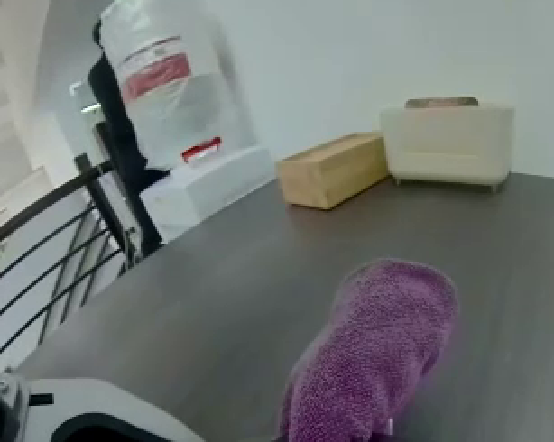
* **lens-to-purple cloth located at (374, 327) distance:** 9.6 cm.
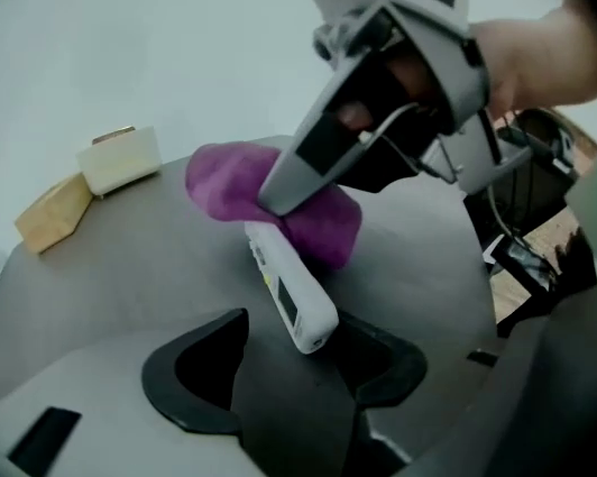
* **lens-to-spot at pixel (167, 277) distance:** 13.3 cm.
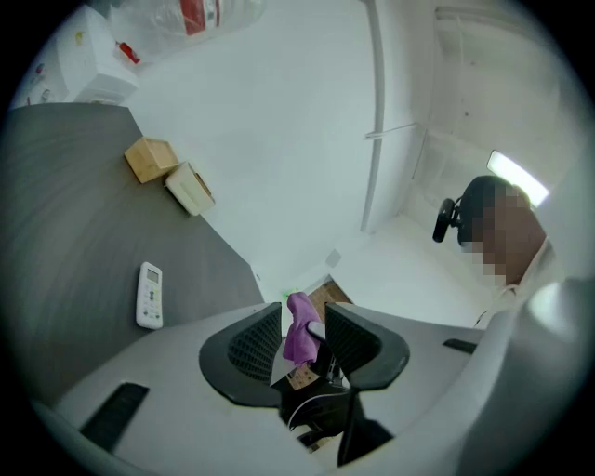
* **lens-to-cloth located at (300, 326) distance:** 25.4 cm.
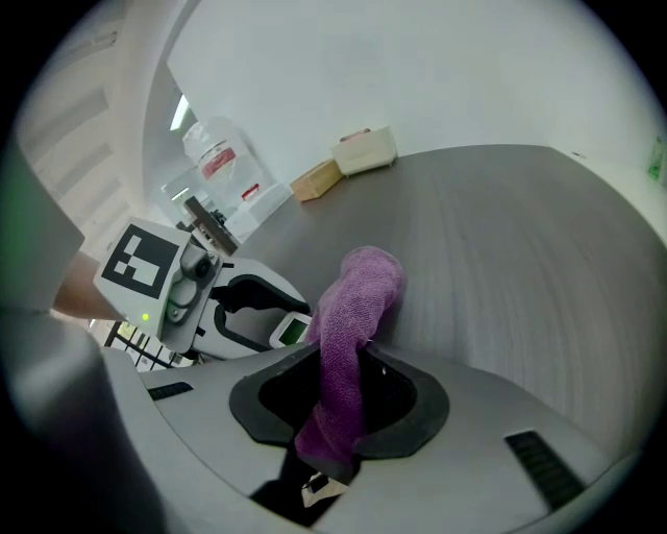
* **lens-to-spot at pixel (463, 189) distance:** 23.4 cm.
